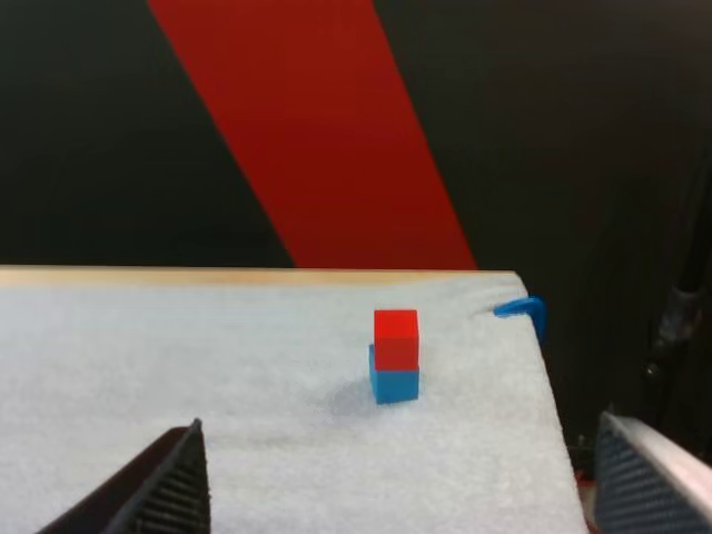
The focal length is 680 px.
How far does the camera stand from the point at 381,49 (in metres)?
0.936

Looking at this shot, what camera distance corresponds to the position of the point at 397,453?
0.567m

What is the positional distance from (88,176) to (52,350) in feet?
1.565

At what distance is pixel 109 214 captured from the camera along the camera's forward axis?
1.120 m

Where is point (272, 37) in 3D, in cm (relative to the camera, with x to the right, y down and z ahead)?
(-12.6, -33.0, 93.6)

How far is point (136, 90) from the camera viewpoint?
39.23 inches

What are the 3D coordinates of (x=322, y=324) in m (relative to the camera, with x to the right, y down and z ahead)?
(-0.044, 0.049, 0.710)

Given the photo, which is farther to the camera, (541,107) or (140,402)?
(541,107)

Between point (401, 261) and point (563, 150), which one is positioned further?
point (401, 261)

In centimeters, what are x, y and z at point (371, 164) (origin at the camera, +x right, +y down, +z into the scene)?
(1.1, -17.4, 103.9)

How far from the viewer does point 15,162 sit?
1076mm

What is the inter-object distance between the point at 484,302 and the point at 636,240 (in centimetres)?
47.1

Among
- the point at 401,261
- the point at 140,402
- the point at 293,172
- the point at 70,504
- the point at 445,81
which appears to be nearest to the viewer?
the point at 70,504

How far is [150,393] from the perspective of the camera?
63.3 cm

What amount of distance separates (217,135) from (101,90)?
0.175 m

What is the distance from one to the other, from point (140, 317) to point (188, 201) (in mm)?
411

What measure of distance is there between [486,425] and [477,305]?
173 mm

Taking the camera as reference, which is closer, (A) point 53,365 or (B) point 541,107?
(A) point 53,365

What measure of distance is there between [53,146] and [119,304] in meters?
0.440

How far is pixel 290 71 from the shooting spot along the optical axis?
963 millimetres

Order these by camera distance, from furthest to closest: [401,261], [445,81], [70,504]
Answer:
[401,261] → [445,81] → [70,504]

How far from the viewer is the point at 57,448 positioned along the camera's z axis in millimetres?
580

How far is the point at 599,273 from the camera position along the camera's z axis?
1.124 meters
